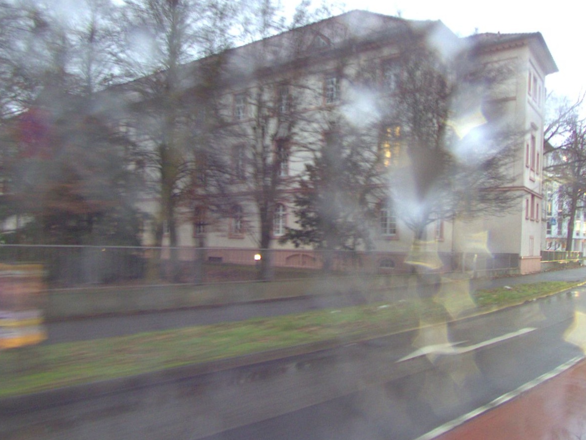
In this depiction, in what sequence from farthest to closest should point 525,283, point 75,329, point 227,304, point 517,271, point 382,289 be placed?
1. point 517,271
2. point 525,283
3. point 382,289
4. point 227,304
5. point 75,329

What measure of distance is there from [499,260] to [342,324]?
18.7 metres

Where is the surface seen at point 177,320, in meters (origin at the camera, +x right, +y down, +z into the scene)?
(-2.17, 1.81, 9.06)

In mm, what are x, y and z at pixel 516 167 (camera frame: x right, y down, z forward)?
(12504, -2790, 28903)

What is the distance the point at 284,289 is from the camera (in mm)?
13024

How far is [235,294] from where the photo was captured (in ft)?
38.5

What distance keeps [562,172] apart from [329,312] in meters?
32.5

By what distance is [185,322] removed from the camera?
8.80 m

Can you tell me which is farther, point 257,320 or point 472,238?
point 472,238

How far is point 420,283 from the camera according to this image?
1838cm

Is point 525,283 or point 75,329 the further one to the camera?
point 525,283

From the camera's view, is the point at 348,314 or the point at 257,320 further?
the point at 348,314

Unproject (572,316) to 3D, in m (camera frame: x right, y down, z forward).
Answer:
(6.41, 2.16, 11.74)

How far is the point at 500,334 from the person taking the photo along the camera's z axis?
29.6 ft

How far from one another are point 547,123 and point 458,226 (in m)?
9.41

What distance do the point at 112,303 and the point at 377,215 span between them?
17.5 meters

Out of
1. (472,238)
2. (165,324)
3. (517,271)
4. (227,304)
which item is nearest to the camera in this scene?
(165,324)

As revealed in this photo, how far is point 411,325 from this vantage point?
972cm

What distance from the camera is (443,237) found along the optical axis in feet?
94.0

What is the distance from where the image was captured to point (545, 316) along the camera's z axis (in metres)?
11.9

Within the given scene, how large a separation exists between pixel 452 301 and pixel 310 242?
42.8 feet

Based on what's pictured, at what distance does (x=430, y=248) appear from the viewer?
27178 millimetres

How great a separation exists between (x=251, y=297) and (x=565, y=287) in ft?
48.1
